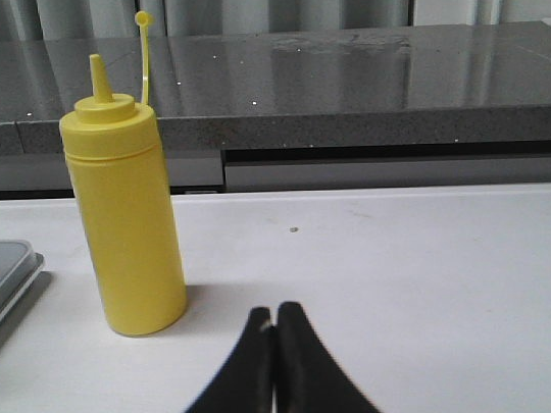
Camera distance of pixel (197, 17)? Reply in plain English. From the lens, pixel (197, 17) is about 41.4 inches away.
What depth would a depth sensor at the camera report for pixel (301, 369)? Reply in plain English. Relative to the camera, pixel (301, 369) sits at a depth of 3.3 inches.
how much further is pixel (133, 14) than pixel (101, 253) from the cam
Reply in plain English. Compared with pixel (101, 253), pixel (133, 14) is farther from the lens by 27.8 inches.
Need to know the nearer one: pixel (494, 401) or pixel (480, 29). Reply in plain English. Depth-wise, of pixel (494, 401) and pixel (480, 29), the nearer is pixel (494, 401).
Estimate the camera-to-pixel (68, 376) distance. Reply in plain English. The camera is separated from pixel (68, 376) by 13.4 inches.
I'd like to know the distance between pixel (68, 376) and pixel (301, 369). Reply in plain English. Between pixel (68, 376) and pixel (301, 369), the distance is 12.0 inches.
